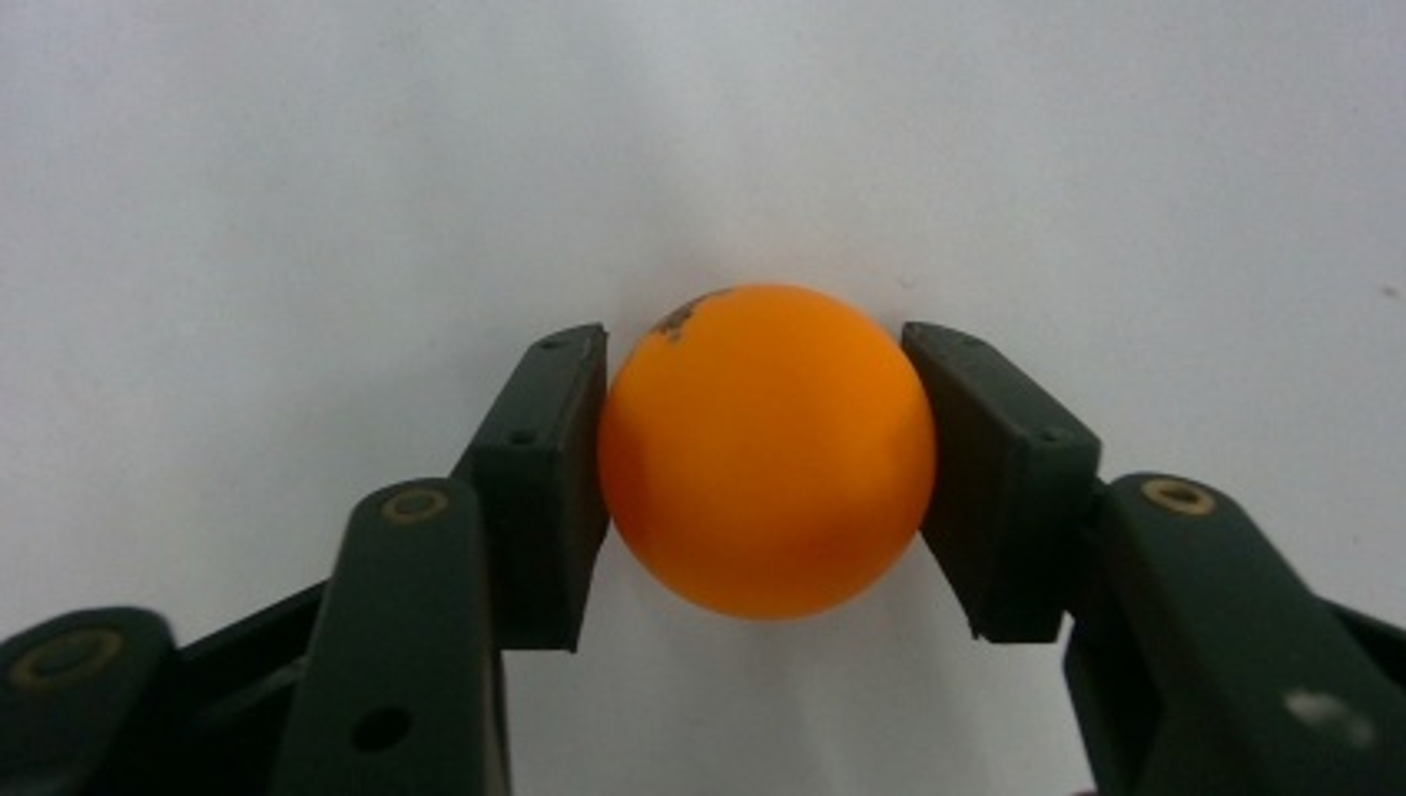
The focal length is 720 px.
Query: Check whether the orange ball near [767, 452] measures more than 1.1 inches from side to side.
Result: Yes.
Query: distance from camera to the orange ball near [767, 452]? Measure in inches. No need to be exact. Answer in a sentence.
Result: I'd say 3 inches.
